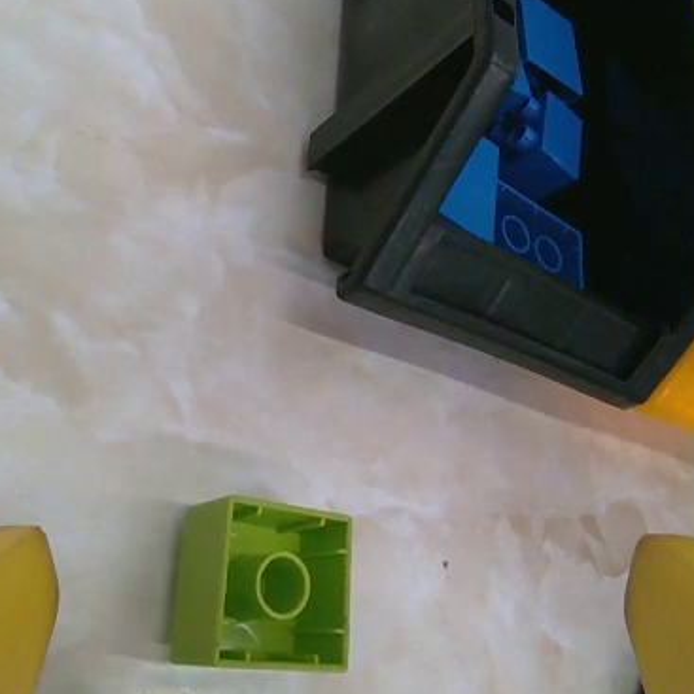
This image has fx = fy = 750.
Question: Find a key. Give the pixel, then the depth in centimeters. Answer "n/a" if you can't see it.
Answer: n/a

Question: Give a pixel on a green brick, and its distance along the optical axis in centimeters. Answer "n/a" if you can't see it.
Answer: (x=263, y=585), 15.8 cm

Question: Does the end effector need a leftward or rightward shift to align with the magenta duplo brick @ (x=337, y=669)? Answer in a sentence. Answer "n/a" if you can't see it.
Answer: n/a

